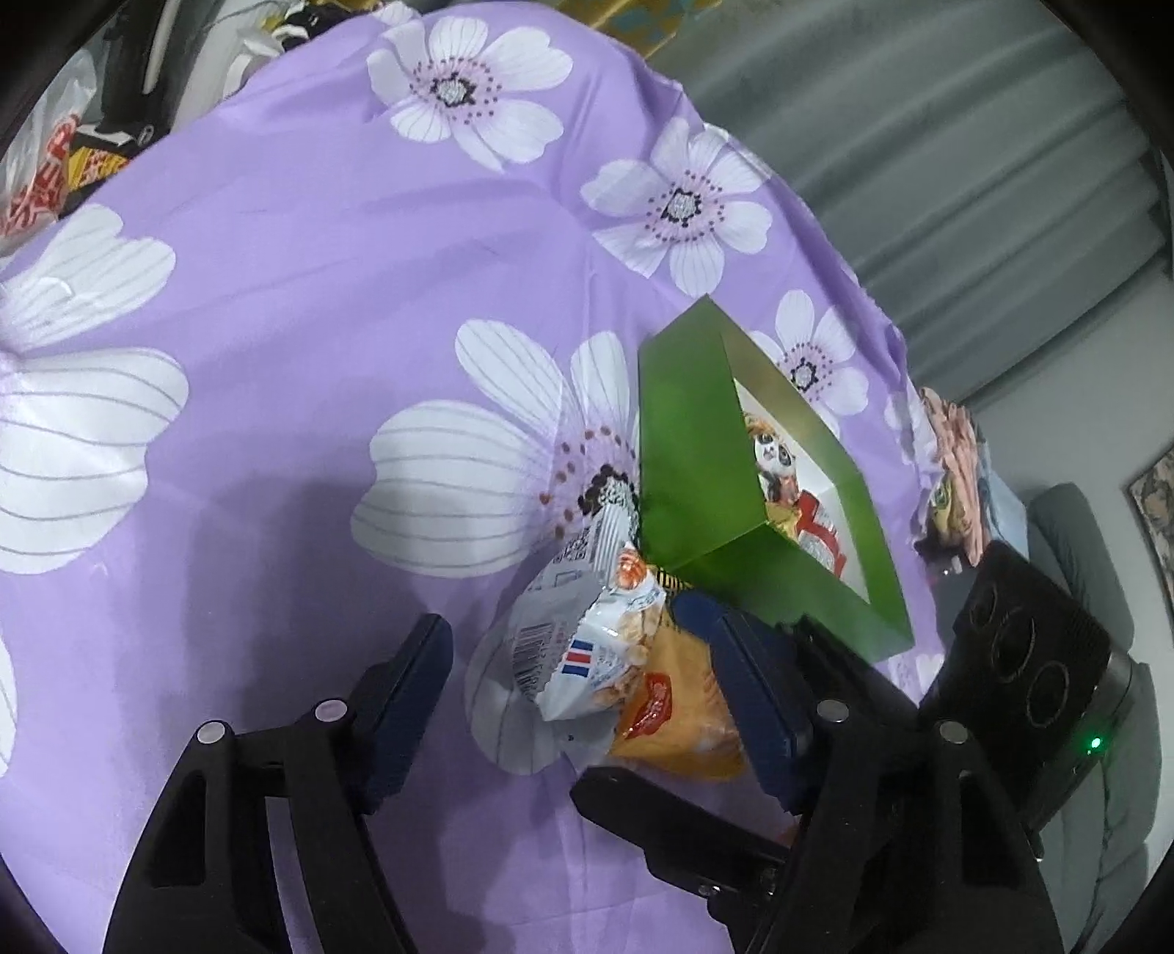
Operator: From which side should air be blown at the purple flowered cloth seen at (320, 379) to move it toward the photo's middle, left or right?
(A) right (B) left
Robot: (B) left
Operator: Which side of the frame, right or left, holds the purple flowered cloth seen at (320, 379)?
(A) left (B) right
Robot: (A) left
